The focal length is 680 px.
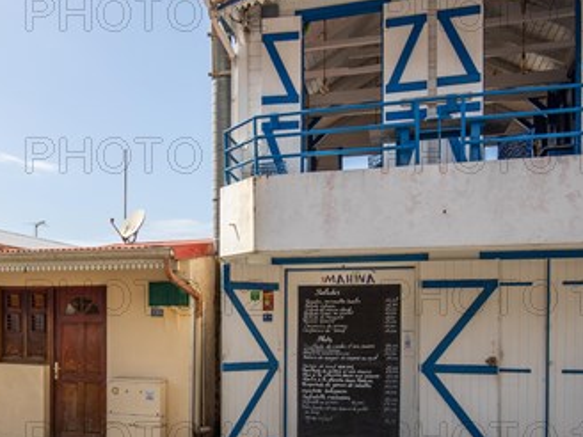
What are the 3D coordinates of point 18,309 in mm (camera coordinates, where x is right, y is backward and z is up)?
(-4370, -10399, -1478)

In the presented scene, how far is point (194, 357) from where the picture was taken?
31.5 feet

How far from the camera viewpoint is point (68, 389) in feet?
33.4

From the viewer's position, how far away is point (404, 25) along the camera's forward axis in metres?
9.25

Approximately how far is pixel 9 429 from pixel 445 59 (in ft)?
27.5

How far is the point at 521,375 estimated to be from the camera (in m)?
8.95

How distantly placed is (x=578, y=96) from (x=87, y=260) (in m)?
6.71

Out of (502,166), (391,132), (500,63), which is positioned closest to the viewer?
(502,166)

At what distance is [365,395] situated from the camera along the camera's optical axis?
937 centimetres

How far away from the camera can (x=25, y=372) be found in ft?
33.0

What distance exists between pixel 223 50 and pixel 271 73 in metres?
1.69

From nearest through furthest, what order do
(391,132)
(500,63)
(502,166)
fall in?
(502,166), (391,132), (500,63)

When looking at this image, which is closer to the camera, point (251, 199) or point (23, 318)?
point (251, 199)

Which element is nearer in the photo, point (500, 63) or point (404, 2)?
point (404, 2)

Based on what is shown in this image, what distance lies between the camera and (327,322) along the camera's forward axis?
31.1 feet

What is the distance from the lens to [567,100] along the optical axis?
9.97 m

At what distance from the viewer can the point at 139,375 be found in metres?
9.65

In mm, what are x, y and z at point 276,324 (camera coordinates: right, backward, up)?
(-227, -9490, -1471)

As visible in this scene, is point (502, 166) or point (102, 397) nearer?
point (502, 166)

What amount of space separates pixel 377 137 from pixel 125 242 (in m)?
5.13

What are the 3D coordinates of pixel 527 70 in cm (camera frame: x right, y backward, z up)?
(393, -1204, 252)

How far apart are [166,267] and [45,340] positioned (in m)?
3.03

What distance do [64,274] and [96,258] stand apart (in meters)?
1.65
